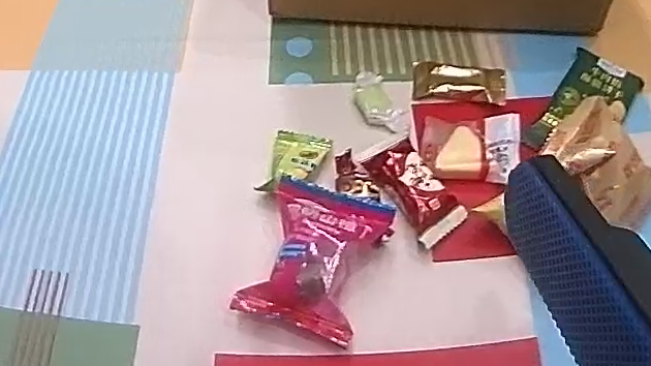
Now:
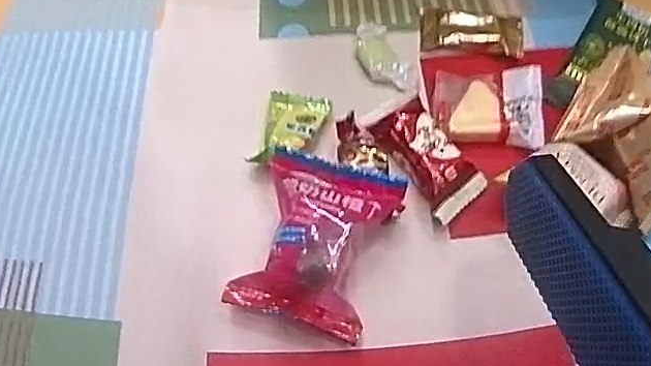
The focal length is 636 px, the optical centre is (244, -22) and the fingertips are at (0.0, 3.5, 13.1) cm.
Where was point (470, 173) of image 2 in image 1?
[452, 205]
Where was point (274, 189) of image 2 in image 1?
[279, 214]
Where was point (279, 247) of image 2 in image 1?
[282, 261]
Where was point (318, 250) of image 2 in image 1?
[316, 265]
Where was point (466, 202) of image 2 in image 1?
[448, 229]
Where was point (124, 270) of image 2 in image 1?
[143, 281]
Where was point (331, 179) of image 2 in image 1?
[329, 205]
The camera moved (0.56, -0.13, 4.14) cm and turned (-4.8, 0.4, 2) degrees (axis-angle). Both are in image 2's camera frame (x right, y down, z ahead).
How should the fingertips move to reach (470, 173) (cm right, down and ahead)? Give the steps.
In image 1: (452, 205)
Lens distortion: too large to triangulate
Depth ~ 26.4 cm
Right of the camera ~ 10.2 cm
Down from the camera ~ 8.7 cm
From the fingertips = (right, down, depth) - fingertips = (10.2, 8.7, 26.4) - (0.0, 3.5, 13.1) = (10.2, 5.2, 13.3) cm
Between the fingers? no
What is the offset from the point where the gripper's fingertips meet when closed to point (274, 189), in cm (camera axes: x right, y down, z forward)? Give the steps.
In image 1: (279, 214)
Lens distortion: too large to triangulate
Depth ~ 25.9 cm
Right of the camera ~ 1.2 cm
Down from the camera ~ 8.9 cm
From the fingertips = (right, down, depth) - fingertips = (1.2, 8.9, 25.9) - (0.0, 3.5, 13.1) = (1.2, 5.4, 12.8) cm
Between the fingers? no
